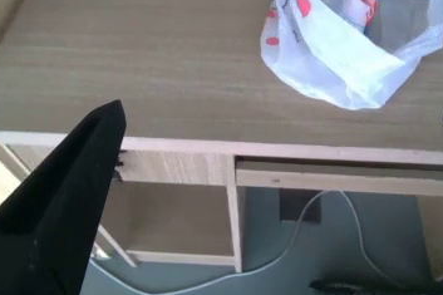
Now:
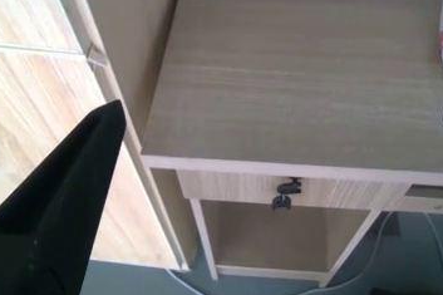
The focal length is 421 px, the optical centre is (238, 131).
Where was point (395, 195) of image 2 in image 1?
[226, 168]
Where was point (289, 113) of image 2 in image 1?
[107, 88]
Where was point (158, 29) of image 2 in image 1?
[5, 13]
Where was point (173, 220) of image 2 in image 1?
hidden
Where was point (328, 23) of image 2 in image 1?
[170, 4]
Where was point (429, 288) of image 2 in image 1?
[345, 270]
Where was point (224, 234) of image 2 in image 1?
[138, 220]
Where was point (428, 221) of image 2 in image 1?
[350, 206]
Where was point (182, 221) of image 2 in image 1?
hidden
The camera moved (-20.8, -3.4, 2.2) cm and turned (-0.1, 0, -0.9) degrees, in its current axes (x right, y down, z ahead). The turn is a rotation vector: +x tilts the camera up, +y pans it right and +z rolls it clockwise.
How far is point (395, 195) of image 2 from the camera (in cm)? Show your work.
In image 1: (226, 168)
Lens distortion: small
Corrected for the turn = (226, 168) rotated by (0.1, 0, 0.9) degrees = (225, 167)
Disparity in x = 225 - 395 = -170 px
Pixels from centre = 225 - 238 = -13 px
Depth = (focal length · move right - pixels from centre · move ahead) / disparity = (421 · (-20.8) - (-13) · 2.2) / (-170) = (-8756.8 - (-28.6)) / (-170) = -8728.2 / (-170) = 51.3 cm
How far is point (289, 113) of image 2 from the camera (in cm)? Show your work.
In image 1: (107, 88)
Lens distortion: small
Corrected for the turn = (107, 88) rotated by (0.1, 0, 0.9) degrees = (108, 85)
Disparity in x = 108 - 289 = -181 px
Pixels from centre = 108 - 238 = -130 px
Depth = (focal length · move right - pixels from centre · move ahead) / disparity = (421 · (-20.8) - (-130) · 2.2) / (-181) = (-8756.8 - (-286)) / (-181) = -8470.8 / (-181) = 46.8 cm
